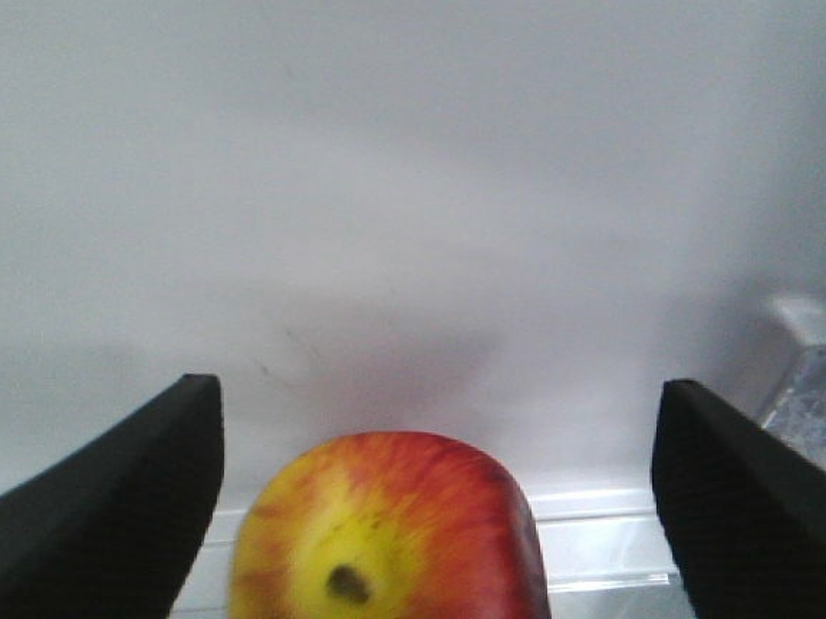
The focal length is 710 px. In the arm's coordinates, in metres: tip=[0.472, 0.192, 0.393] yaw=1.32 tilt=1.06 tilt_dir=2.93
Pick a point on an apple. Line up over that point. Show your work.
Apple: at (381, 524)
Going straight down, the gripper lands at: (453, 514)
Gap right in the picture ≈ -0.015 m
Gap up in the picture ≈ -0.001 m
Picture right, in the arm's axes = (cos(yaw), sin(yaw)) = (cos(1.32), sin(1.32)) = (0.248, 0.969)
Picture up, in the arm's axes = (-sin(yaw), cos(yaw)) = (-0.969, 0.248)
Move = gap right × picture right + gap up × picture up = -0.015 × (0.248, 0.969) + (-0.001) × (-0.969, 0.248) = (-0.003, -0.015) m
Target = tip + move = (0.472, 0.192) + (-0.003, -0.015) = (0.469, 0.177) m
Distance to move = √((-0.003)² + (-0.015)²) = 0.015 m
Already lined up (within 0.02 m)? 0.015 < 0.02, so yes
